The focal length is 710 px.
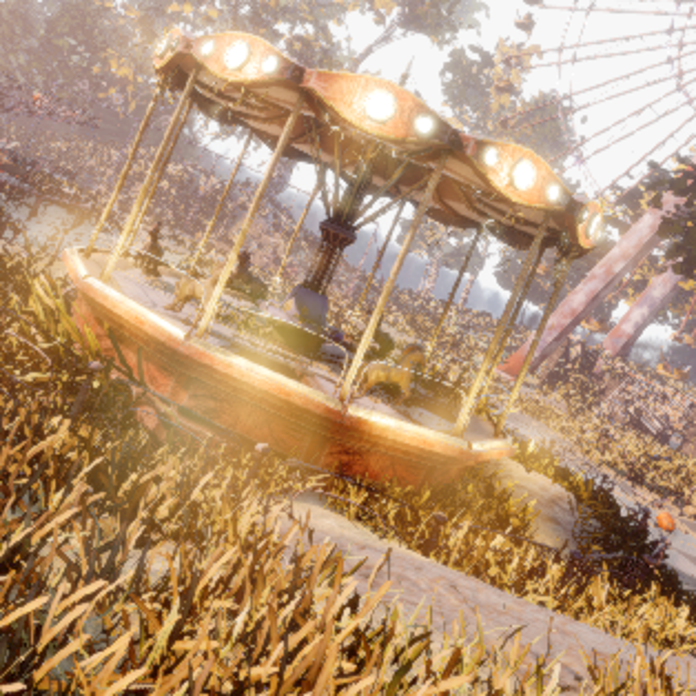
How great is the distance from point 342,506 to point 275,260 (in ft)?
148

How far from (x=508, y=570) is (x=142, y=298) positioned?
6210mm

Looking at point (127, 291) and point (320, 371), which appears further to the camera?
point (320, 371)

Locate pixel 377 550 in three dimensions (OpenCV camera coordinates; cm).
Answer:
(27, 182, 711)

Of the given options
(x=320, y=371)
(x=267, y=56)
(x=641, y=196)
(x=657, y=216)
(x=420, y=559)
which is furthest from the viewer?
(x=641, y=196)

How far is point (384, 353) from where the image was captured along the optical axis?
14.9 metres

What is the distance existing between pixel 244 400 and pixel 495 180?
4.13 m

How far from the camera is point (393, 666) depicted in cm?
417

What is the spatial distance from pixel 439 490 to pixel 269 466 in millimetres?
2799

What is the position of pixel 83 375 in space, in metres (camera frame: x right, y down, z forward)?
(-3.58, 0.30, 9.66)

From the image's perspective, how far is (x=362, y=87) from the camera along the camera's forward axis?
26.6 feet

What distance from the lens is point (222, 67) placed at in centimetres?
866

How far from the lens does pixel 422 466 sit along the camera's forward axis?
9.97 meters

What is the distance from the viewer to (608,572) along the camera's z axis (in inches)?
393

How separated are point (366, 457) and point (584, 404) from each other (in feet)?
113

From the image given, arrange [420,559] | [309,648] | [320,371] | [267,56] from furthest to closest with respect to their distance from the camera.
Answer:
[320,371]
[267,56]
[420,559]
[309,648]

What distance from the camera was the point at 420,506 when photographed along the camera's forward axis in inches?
379

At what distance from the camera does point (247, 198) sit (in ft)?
190

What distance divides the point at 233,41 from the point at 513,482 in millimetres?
7898

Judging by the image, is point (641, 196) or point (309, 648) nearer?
point (309, 648)

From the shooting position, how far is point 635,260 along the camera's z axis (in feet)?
139

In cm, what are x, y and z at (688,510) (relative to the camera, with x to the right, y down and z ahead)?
(1174, 533, 2632)

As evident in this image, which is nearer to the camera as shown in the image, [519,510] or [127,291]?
[127,291]
